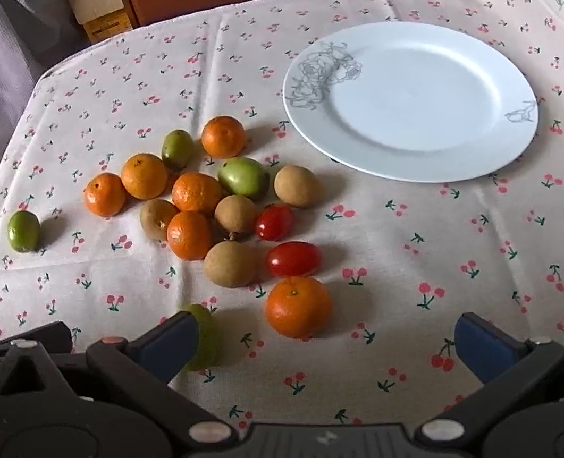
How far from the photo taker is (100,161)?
0.318 m

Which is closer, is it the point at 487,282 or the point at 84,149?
the point at 487,282

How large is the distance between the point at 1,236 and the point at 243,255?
242 millimetres

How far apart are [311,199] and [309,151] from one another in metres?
0.053

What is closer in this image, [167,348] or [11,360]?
[11,360]

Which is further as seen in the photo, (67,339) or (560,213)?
(560,213)

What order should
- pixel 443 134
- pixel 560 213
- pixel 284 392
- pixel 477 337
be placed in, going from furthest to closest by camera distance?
pixel 443 134
pixel 560 213
pixel 284 392
pixel 477 337

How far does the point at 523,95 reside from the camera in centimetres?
26.6

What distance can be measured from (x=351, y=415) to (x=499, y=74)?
0.969ft

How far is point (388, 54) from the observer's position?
33.0cm

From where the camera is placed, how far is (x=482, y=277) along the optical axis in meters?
0.208

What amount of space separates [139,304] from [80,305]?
0.049 metres

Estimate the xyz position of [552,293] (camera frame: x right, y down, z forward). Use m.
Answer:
(0.158, 0.039, 0.192)

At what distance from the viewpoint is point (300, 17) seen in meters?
0.390

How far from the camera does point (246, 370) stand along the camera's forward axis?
204mm

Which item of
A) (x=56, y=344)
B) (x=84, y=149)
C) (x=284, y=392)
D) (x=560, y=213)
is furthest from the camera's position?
(x=84, y=149)

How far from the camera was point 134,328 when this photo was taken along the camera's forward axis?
0.229 meters

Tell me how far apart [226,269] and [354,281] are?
7.3cm

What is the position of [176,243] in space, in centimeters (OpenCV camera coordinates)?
(-6.4, 0.9, 23.3)

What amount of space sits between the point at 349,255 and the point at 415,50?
22.2cm

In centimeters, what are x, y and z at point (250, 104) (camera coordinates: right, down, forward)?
(-2.8, -10.5, 32.2)

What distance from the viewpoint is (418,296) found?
0.209 m

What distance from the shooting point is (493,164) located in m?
0.236
